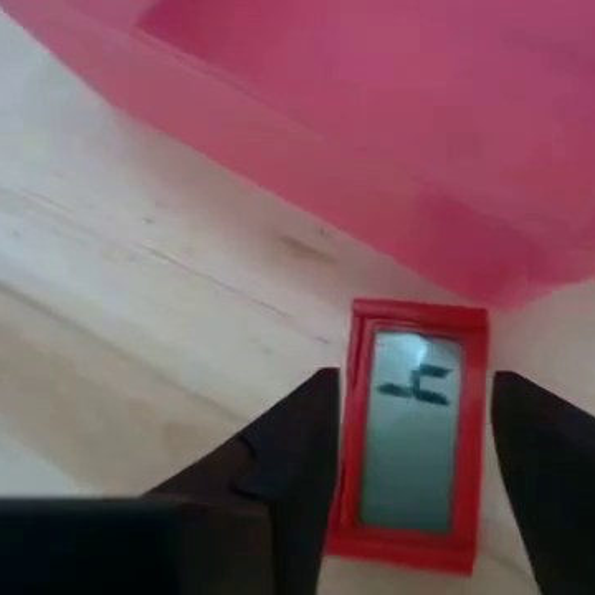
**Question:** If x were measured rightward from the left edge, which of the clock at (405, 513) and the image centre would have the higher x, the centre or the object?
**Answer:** the object

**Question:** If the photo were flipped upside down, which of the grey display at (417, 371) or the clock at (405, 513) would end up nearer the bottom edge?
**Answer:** the grey display

